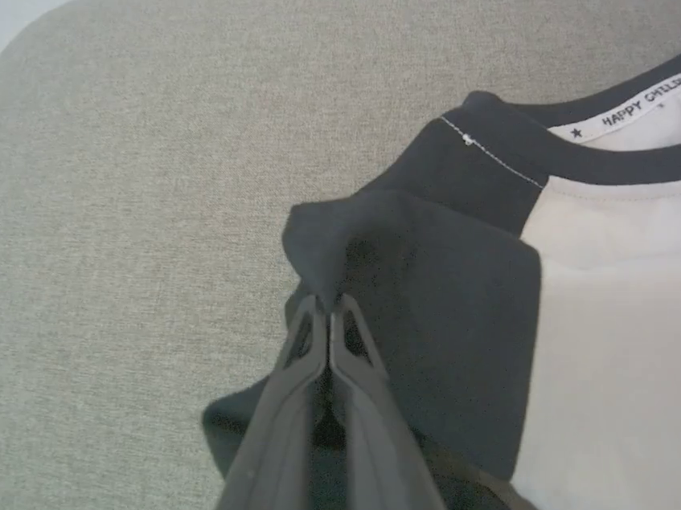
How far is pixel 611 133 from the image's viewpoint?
0.589ft

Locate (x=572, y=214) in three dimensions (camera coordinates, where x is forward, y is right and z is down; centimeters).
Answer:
(17.0, 10.1, -1.8)

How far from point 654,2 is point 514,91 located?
4.40 inches

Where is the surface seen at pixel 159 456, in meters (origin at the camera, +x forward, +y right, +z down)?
(0.167, -0.077, 0.086)

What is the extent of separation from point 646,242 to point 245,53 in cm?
22.0

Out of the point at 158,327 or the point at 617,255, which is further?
the point at 158,327

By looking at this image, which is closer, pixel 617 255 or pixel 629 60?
pixel 617 255

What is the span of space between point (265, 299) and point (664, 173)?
0.189 meters

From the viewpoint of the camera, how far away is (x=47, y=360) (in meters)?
0.188

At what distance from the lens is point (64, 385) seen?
184 millimetres

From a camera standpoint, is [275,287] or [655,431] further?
[275,287]

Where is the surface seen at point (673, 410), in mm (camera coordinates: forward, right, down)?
(138, 120, 56)

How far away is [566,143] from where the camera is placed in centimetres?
17.7

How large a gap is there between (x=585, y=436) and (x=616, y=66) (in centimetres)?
18.9

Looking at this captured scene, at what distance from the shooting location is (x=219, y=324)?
187 millimetres

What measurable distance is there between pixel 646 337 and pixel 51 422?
25.5 centimetres

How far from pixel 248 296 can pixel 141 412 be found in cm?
6.9

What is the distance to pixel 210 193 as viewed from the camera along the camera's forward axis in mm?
204

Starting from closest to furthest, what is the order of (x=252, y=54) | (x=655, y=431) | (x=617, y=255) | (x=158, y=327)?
(x=655, y=431) → (x=617, y=255) → (x=158, y=327) → (x=252, y=54)

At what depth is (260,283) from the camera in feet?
0.622

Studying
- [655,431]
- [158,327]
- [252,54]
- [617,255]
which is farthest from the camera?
[252,54]

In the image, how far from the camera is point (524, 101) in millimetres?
203

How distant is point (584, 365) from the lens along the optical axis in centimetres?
14.4
